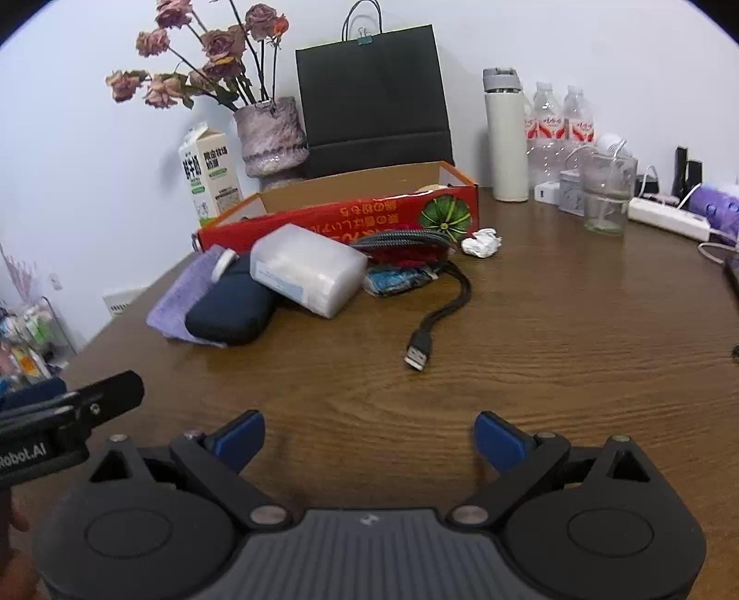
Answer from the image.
The distance from the camera to the point at x=515, y=295 comes out to 276 mm.
The range from the camera to the point at x=529, y=372 is 199 mm.
The point at x=361, y=525 is at a depth of 53 mm.
